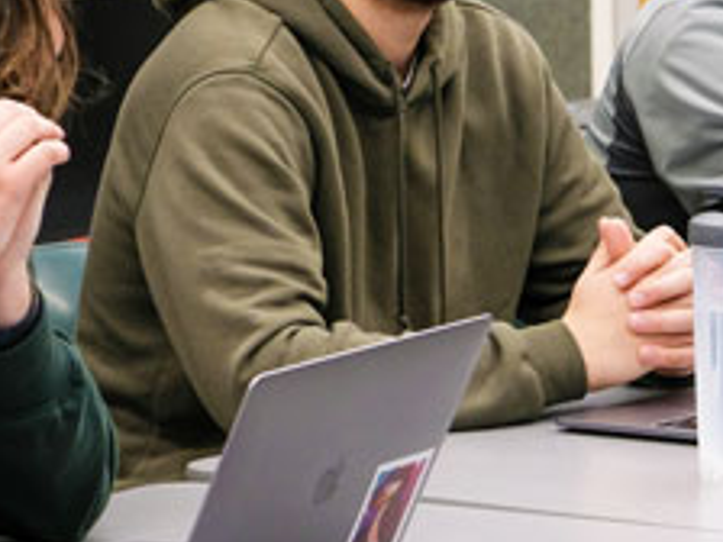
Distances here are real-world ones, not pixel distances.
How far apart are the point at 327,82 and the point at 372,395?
1.15m

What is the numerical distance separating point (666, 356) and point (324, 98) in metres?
0.39

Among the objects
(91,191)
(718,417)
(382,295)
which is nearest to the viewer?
(718,417)

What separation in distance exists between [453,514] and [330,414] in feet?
1.75

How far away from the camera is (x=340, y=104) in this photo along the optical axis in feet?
12.4

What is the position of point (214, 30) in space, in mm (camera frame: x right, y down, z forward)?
(-128, -209, 3731)

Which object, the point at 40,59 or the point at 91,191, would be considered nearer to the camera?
the point at 40,59

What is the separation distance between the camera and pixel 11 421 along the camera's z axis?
2989 millimetres

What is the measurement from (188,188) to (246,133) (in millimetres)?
73

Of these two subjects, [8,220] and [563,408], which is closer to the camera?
[8,220]

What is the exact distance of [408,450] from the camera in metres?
2.79

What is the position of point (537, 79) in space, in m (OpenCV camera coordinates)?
(0.17, -0.18, 4.06)

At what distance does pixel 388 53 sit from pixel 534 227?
237mm

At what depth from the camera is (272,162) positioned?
141 inches

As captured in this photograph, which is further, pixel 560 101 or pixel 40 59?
pixel 560 101

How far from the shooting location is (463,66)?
3.97 metres

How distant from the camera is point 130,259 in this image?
3717mm

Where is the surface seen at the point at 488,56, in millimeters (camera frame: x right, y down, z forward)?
(120, -201, 4023)

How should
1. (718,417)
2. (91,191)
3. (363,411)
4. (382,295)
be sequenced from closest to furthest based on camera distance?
(363,411) → (718,417) → (382,295) → (91,191)

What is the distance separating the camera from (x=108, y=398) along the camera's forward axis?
3755 millimetres

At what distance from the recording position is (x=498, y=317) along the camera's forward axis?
4.01 m

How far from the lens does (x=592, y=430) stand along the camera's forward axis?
139 inches

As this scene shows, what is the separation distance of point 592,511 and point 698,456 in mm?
234
